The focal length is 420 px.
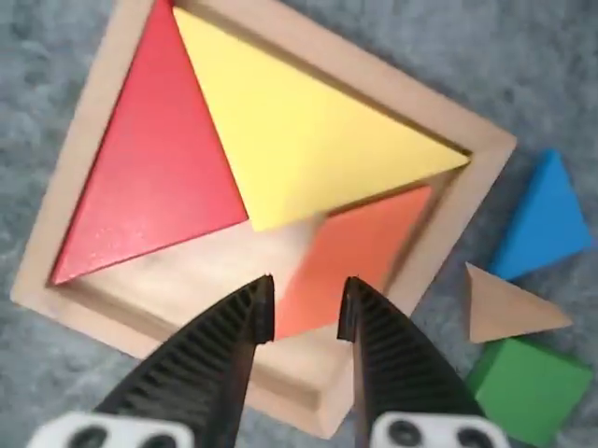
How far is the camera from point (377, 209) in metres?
0.132

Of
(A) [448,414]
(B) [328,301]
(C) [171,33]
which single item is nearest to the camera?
(A) [448,414]

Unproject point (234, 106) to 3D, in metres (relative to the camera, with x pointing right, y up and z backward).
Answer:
(-0.018, 0.033, -0.124)

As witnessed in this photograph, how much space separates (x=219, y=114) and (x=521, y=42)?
0.094 metres

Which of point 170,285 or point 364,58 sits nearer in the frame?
point 364,58

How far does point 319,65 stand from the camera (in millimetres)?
122

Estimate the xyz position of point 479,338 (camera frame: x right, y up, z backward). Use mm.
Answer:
(63, -41, -145)

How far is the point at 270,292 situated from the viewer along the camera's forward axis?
11.8 cm

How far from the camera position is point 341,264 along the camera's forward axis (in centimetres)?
13.9

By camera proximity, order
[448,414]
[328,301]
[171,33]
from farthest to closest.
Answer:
[328,301]
[171,33]
[448,414]

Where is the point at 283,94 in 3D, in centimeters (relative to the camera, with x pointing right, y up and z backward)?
(-0.3, 3.6, -12.3)

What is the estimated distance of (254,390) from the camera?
148mm

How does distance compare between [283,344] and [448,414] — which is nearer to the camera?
[448,414]

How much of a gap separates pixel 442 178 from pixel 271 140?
55 millimetres

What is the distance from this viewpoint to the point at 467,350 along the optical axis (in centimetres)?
15.5

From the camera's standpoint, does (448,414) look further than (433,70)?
No

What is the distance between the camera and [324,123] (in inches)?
4.89

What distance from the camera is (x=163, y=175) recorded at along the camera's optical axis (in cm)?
13.0

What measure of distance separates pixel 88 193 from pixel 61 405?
0.292ft

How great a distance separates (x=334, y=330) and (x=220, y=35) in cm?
10.2

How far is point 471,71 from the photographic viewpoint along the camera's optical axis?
0.131m

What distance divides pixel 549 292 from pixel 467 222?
0.045 metres

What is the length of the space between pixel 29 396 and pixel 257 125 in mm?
138
